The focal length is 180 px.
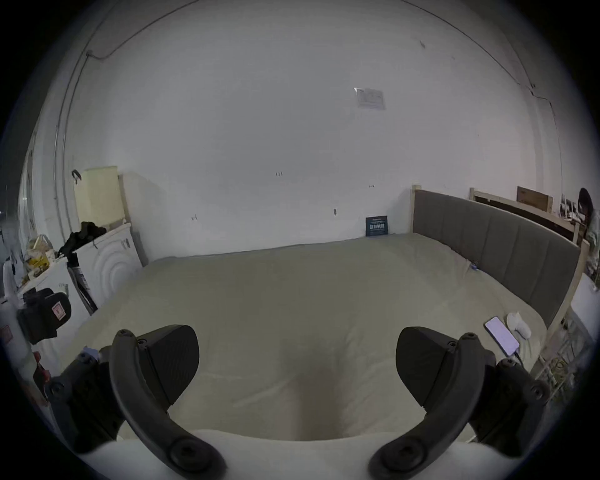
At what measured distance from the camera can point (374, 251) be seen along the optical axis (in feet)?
3.120

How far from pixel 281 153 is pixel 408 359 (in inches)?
45.04

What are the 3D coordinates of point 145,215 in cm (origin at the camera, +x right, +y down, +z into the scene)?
(-125.7, -20.6, 107.6)

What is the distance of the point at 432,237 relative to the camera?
899 mm

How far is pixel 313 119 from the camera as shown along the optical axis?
37.61 inches

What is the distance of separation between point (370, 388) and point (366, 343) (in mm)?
134

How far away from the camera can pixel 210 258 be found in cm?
109.5

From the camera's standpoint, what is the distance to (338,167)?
106.9 cm

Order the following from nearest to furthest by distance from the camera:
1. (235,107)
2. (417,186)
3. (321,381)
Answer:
(321,381), (235,107), (417,186)

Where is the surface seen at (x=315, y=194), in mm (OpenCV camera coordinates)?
(97, -299, 1122)

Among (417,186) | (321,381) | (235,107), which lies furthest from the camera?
(417,186)

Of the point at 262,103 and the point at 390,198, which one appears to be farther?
the point at 390,198

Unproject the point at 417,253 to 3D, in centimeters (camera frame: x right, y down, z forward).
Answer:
(61.8, 7.0, 80.0)

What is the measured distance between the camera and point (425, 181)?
1107 mm

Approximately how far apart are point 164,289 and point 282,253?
2.336ft

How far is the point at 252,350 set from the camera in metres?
0.423

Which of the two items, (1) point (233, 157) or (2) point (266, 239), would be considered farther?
(2) point (266, 239)

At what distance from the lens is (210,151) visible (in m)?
0.980

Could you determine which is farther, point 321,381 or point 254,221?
point 254,221

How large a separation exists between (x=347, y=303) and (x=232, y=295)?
1.505 feet

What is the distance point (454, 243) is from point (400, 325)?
0.628 metres

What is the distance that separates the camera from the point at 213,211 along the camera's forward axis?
111.7 cm

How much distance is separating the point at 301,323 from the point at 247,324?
17.6 centimetres
